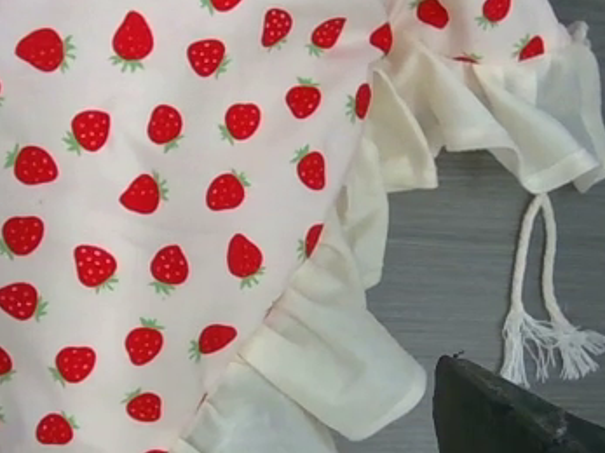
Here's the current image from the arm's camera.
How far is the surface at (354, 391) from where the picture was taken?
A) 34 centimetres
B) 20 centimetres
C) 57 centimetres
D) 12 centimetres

A) 34 centimetres

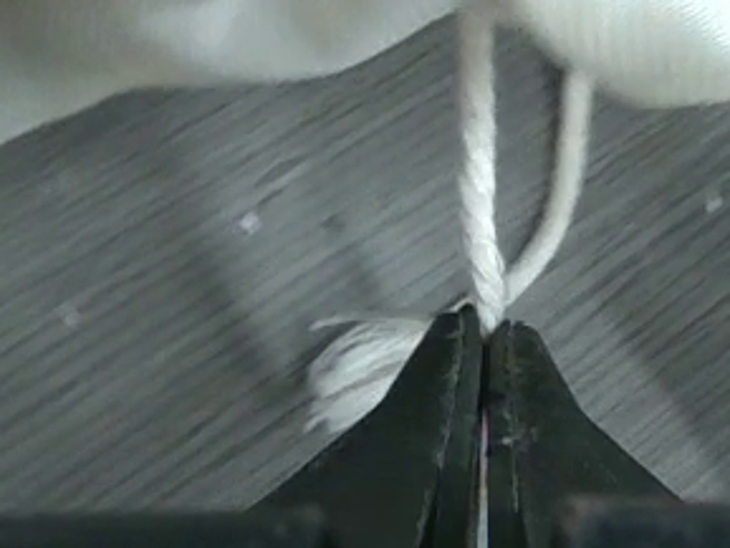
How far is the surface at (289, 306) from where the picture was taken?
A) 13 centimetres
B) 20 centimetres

B) 20 centimetres

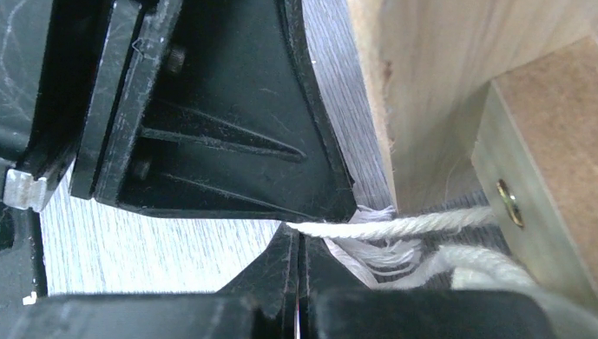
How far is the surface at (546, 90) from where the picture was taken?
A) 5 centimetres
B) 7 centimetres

A) 5 centimetres

